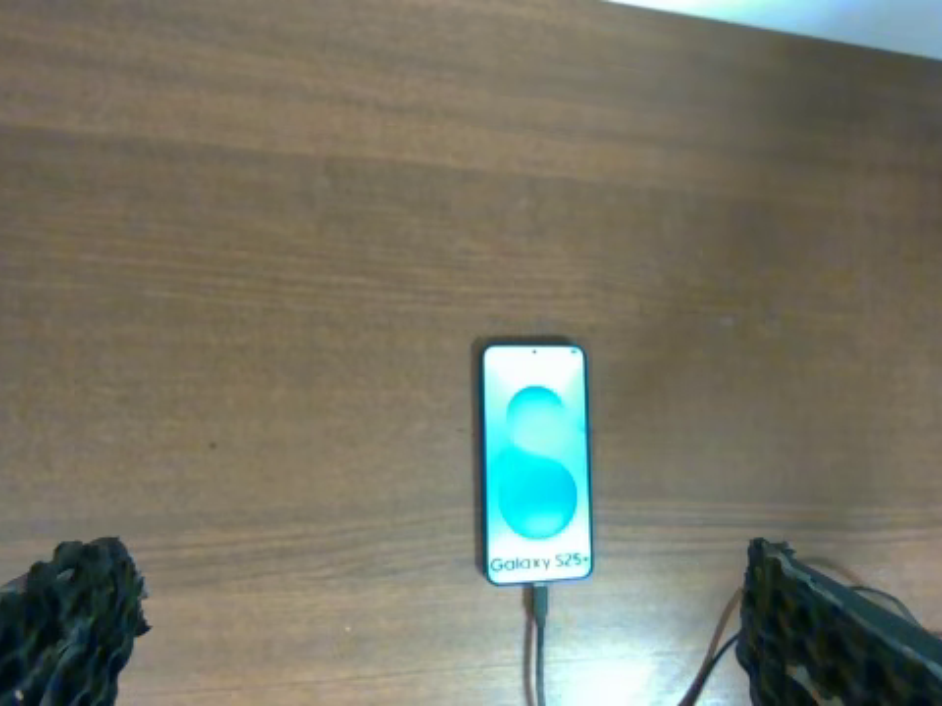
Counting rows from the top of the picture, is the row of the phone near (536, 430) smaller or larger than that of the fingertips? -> Smaller
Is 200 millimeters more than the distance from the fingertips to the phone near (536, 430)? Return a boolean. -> False
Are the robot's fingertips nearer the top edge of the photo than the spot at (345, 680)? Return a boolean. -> True
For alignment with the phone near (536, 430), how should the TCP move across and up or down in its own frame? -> Right 57 millimeters and down 163 millimeters
